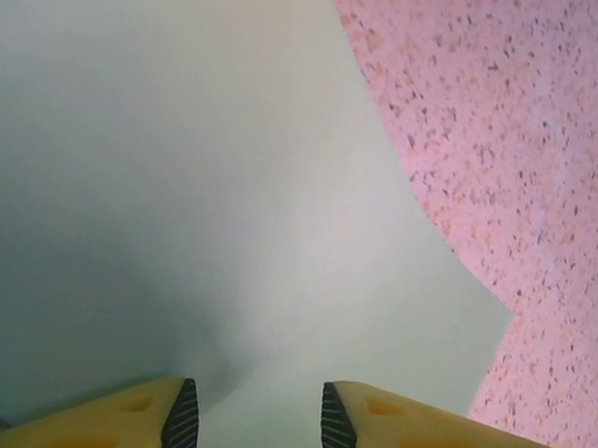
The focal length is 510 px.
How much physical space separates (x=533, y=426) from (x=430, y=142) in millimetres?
131

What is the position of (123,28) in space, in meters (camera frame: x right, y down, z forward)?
(-0.028, -0.031, 0.077)

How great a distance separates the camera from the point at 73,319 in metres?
0.08

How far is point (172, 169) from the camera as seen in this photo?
86 millimetres

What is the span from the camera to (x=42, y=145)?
0.234 ft

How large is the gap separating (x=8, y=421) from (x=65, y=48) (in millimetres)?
57

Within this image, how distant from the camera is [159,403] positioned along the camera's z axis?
0.08m

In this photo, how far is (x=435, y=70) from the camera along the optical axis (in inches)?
5.18

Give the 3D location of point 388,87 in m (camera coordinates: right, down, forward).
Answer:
(0.021, -0.032, 0.120)

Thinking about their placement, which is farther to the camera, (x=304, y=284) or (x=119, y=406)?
(x=304, y=284)

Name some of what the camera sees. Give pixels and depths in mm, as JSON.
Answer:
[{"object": "paper", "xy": [98, 141], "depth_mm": 77}]

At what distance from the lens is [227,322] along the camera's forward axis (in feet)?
0.32

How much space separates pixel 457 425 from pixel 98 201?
0.207 ft

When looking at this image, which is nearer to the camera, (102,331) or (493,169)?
(102,331)

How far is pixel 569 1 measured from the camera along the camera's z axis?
0.17 meters

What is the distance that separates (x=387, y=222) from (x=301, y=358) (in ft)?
0.13

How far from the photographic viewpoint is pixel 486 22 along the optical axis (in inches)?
5.67

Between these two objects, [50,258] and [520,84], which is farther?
[520,84]
